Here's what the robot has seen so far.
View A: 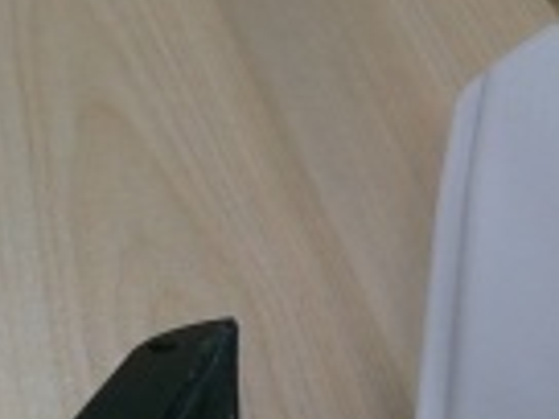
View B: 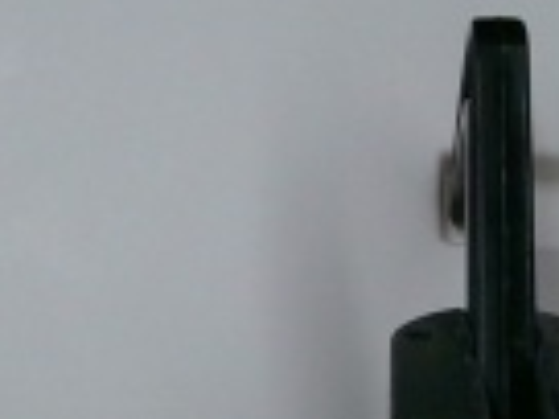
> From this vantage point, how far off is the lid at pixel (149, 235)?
13.4 cm.
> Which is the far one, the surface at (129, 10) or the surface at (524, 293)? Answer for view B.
The surface at (129, 10).
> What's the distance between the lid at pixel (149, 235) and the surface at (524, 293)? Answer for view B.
5.8 cm.
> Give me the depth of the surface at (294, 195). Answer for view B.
13.9 cm.
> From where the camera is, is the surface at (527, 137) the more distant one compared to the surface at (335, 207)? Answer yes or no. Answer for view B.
No.
